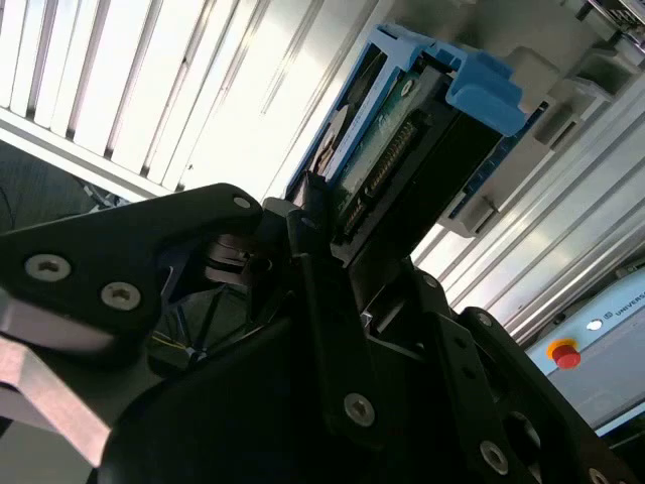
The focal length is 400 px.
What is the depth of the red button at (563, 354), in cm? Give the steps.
True span: about 3.1 cm
Edge pixels: (557, 348), (575, 366)
Span in the image = sqrt((575 - 557)^2 + (366 - 348)^2) = 25 px
Distance from the camera = focal length * true span / span in the image = 400 * 3.1 / 25 = 49.6 cm
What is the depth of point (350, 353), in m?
0.076
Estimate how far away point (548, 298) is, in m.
0.503
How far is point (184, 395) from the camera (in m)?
0.062
